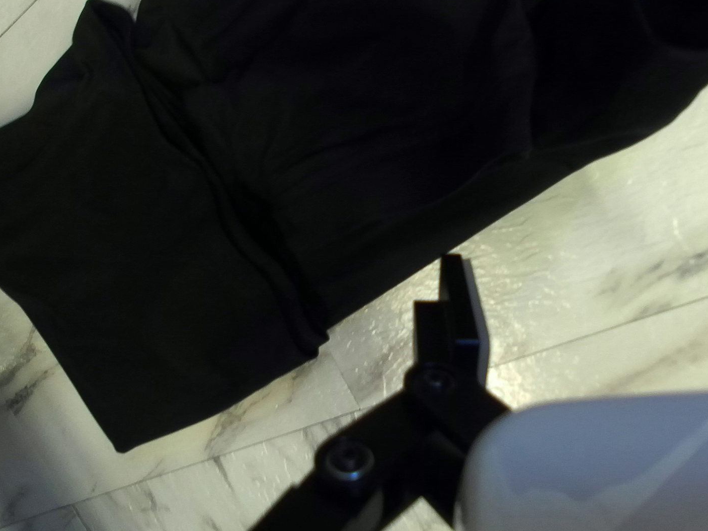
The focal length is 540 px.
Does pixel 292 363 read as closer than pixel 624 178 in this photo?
No

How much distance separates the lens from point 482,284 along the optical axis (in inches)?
11.28

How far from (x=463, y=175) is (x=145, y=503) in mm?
369

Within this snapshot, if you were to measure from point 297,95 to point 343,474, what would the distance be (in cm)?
20.1

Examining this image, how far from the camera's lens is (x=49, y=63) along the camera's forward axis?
1.180 feet

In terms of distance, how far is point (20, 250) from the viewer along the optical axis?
0.372 metres

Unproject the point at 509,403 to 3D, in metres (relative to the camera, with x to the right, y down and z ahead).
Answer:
(0.086, 0.077, 0.299)

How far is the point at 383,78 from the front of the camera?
24.9 cm

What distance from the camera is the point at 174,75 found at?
0.992ft

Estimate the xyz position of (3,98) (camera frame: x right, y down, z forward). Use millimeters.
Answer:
(-228, -109, 383)

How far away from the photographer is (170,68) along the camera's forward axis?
30.2 cm

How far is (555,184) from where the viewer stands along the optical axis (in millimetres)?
259

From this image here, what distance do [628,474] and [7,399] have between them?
1.718 feet

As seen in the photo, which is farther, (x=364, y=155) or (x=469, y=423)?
(x=364, y=155)

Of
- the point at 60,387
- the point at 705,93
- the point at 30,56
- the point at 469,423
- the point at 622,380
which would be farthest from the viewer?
the point at 60,387

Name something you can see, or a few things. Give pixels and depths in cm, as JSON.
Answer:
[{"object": "shirt", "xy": [312, 155], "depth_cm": 26.7}]

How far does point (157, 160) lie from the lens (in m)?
0.318

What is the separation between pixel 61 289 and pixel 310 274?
16.9cm
